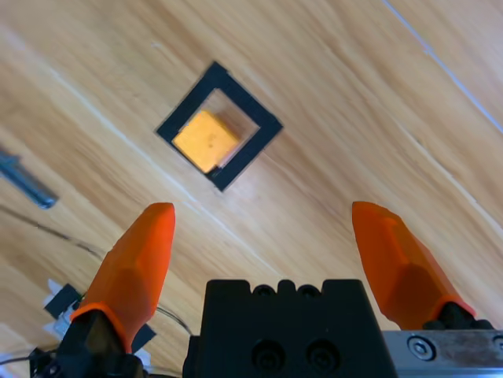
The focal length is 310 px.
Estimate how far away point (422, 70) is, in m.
0.315
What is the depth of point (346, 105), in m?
0.327
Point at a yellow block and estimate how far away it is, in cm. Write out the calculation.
Location: (205, 141)
Endpoints: (188, 123), (223, 159)
Apparent size = √((223 − 188)² + (159 − 123)²) = 50 px
Physical size ≈ 4.3 cm
Depth = focal length × physical size ÷ apparent size = 310 × 4.3 ÷ 50 = 26.7 cm
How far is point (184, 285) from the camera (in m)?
0.387
